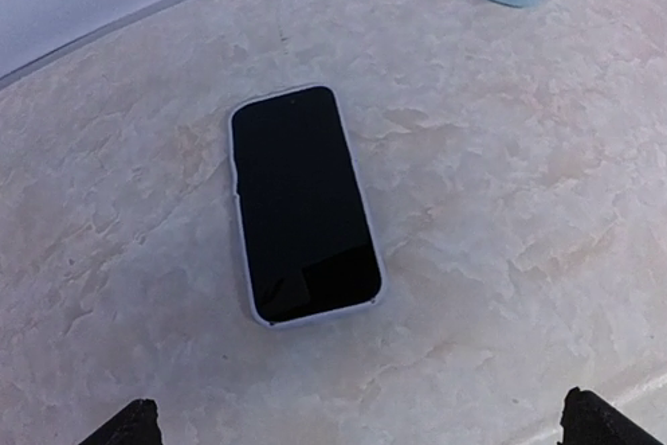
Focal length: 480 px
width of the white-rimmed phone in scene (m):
0.07
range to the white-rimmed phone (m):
0.27
